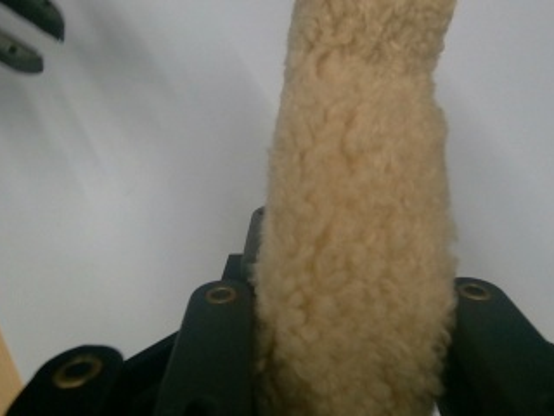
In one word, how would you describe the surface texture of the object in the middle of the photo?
Fuzzy
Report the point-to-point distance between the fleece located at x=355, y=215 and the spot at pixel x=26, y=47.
around 0.209 m
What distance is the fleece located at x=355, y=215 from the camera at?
around 0.067 m
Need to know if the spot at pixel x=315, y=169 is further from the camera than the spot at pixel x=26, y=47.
no
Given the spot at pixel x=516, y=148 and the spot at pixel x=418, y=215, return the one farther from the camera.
the spot at pixel x=516, y=148
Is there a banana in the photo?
No, there isn't one.
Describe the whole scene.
A fluffy, cream-coloured item stands out in the centre, between the dark jointed fingers of a gripper. Behind it is a plain, pale surface with soft shadows. Another dark piece shows at the top left, and a bit of tan colour is visible at the lower left edge.
